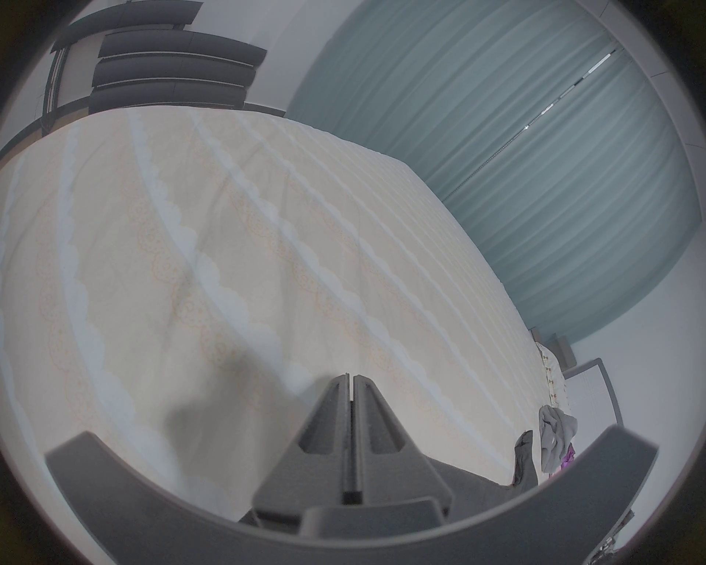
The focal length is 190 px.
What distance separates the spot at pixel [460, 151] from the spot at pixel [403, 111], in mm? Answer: 526 mm.
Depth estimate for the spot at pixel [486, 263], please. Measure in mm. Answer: 891 mm.
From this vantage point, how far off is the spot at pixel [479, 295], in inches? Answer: 17.3 in.
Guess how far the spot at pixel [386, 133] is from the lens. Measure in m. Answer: 1.229 m.
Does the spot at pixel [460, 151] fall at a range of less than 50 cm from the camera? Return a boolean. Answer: False
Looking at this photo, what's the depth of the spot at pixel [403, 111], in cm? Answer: 108.9 cm.
